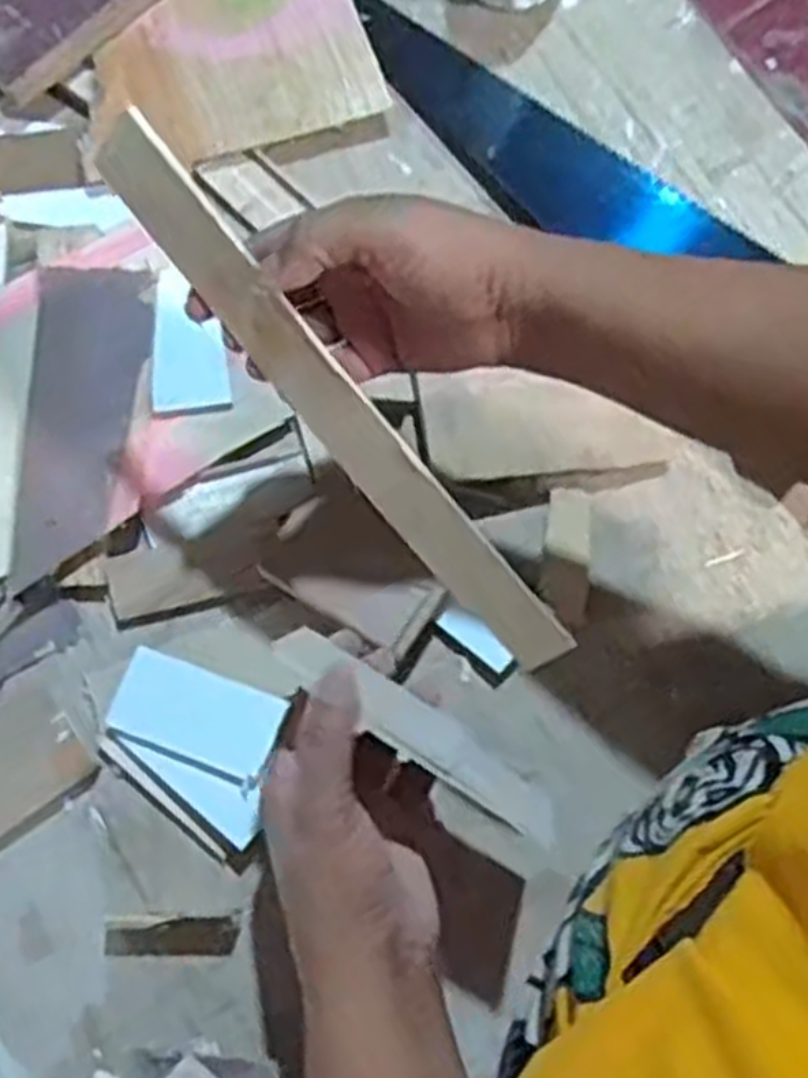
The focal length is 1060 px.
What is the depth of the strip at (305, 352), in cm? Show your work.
Edges: (109, 131), (547, 662)
True span ≈ 27.5 cm
Span in the image = sqrt((547 - 109)^2 + (662 - 131)^2) = 688 px
Distance = focal length * true span / span in the image = 1060 * 27.5 / 688 = 42.4 cm
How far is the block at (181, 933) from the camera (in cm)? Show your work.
Edges: (105, 936), (239, 936)
True span ≈ 6.4 cm
Span in the image = 239 - 105 = 134 px
Distance = focal length * true span / span in the image = 1060 * 6.4 / 134 = 50.6 cm
